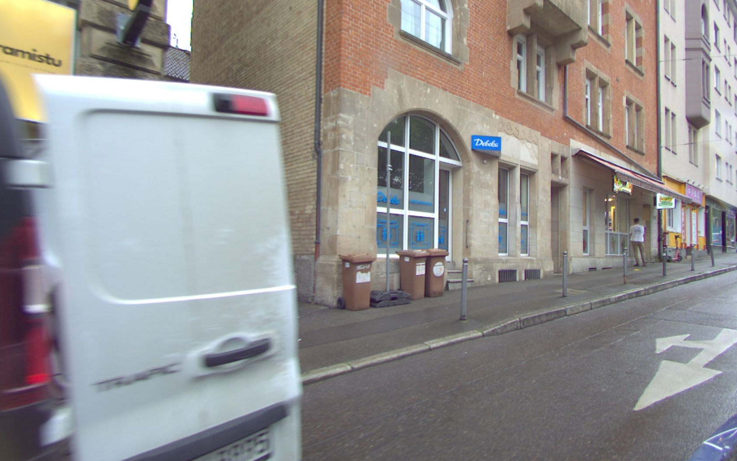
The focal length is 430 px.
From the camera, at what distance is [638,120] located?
1810cm

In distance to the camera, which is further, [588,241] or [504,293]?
[588,241]

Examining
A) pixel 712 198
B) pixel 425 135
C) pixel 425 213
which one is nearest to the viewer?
pixel 425 213

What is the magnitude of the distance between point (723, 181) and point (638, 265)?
54.0 feet

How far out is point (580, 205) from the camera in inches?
560

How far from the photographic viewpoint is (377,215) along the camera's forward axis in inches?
341

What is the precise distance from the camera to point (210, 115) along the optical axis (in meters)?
1.47

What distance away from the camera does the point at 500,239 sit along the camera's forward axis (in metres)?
11.5

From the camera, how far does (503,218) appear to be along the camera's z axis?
1165cm

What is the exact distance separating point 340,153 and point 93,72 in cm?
647

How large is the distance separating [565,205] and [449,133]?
5872 mm

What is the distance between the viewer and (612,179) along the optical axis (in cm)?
1597

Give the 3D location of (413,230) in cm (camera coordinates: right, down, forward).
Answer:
(96, 1, 927)

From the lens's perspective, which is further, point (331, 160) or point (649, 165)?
point (649, 165)

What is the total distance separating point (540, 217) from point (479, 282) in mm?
3559

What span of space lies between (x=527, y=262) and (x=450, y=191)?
310 centimetres

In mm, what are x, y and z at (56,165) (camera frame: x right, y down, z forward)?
(-835, -167, 1162)

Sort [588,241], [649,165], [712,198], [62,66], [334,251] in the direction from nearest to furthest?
1. [62,66]
2. [334,251]
3. [588,241]
4. [649,165]
5. [712,198]

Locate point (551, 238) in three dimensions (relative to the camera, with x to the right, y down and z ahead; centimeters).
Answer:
(542, 22, 1283)

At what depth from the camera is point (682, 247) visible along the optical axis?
2051 centimetres

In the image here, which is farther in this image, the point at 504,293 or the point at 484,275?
the point at 484,275

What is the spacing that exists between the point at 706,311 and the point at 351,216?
682 centimetres

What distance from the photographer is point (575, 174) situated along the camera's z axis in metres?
14.0
